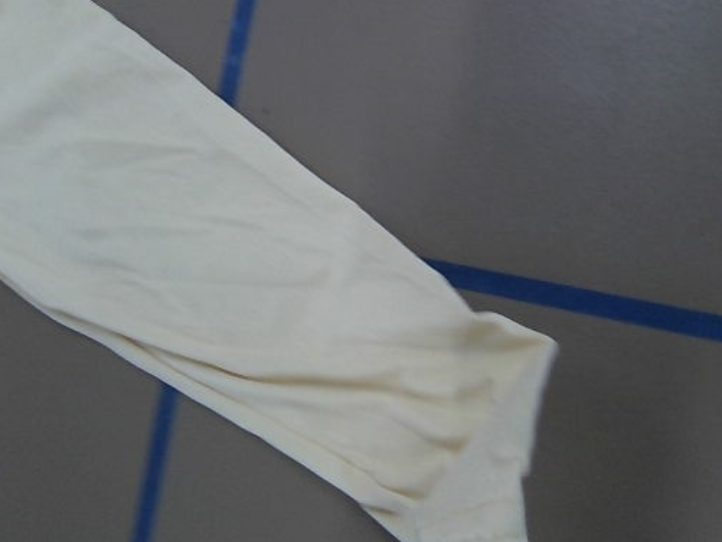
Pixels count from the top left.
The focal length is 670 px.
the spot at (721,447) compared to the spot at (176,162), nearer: The spot at (721,447)
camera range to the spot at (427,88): 28.6 cm
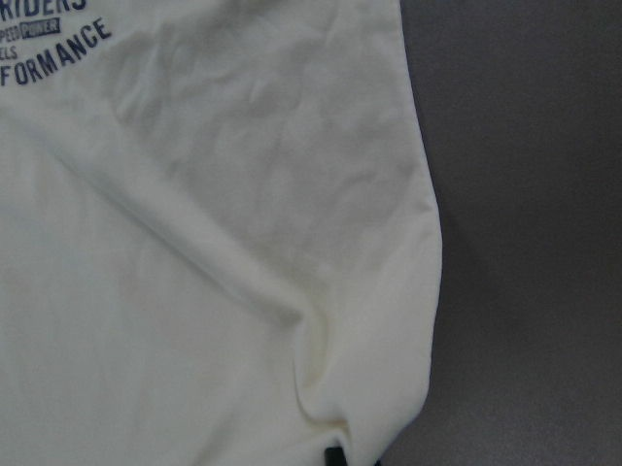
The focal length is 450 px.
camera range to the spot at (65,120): 20.5 cm
